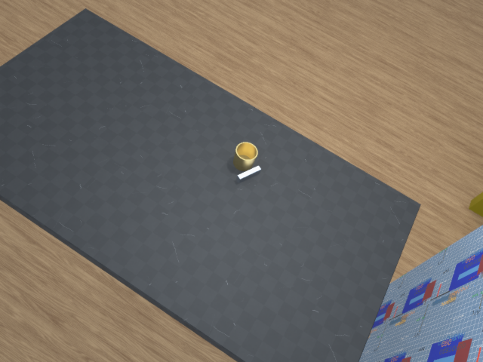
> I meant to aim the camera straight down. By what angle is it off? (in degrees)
32
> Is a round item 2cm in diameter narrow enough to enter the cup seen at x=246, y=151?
yes
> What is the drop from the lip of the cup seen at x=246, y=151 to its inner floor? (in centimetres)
4
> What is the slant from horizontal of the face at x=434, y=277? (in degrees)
90
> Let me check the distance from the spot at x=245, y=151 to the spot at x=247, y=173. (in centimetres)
6
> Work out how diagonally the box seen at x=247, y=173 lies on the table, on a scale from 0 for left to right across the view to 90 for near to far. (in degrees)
33
